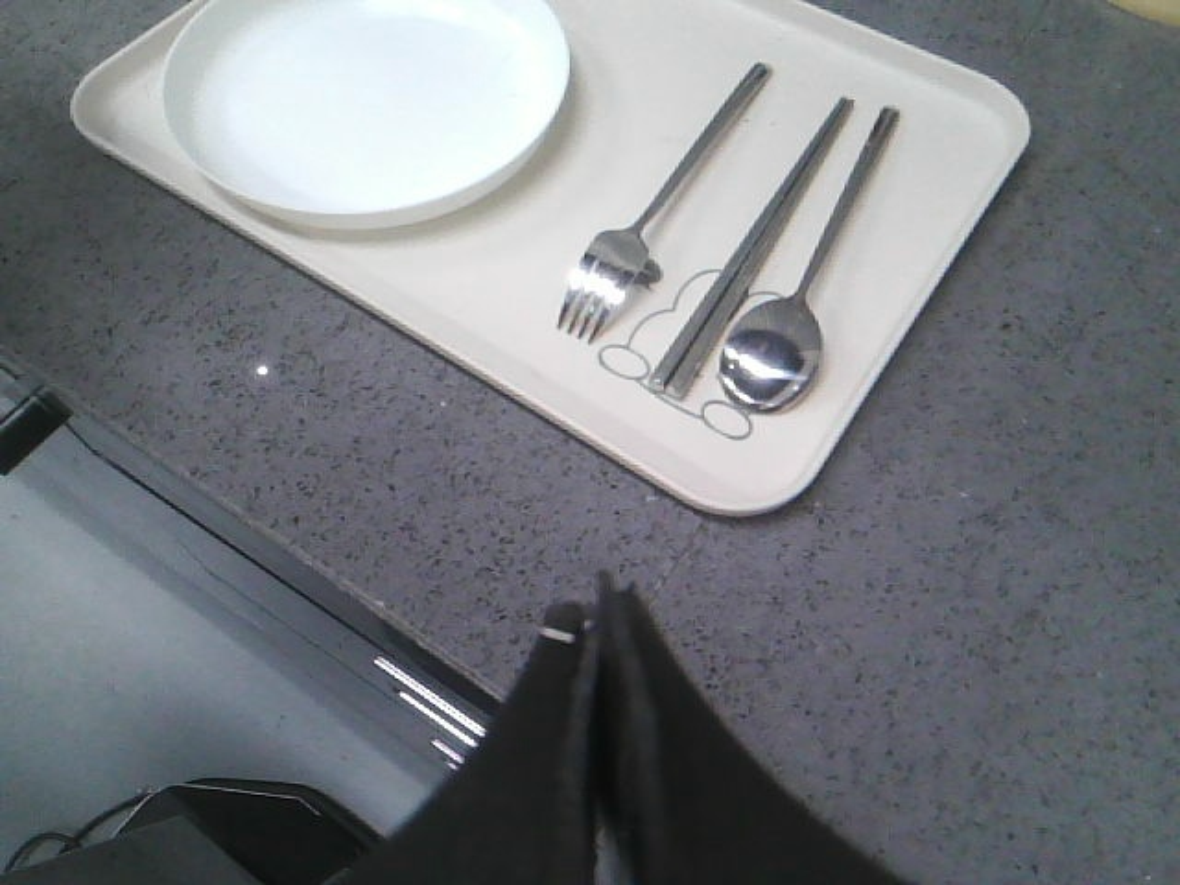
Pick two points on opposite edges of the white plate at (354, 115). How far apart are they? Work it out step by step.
True span ≈ 17.2 cm
Opposite edges: (166, 114), (554, 114)
Apparent span = 554 - 166 = 388 px
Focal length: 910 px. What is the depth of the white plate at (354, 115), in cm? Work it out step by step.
Depth = focal length * true span / apparent span = 910 * 17.2 / 388 = 40.3 cm
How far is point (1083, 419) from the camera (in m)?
0.347
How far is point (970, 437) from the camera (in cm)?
34.3
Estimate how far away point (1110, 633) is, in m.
0.305
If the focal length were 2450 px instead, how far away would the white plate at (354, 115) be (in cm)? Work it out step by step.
Depth = focal length * true span / apparent span = 2450 * 17.2 / 388 = 108.6 cm
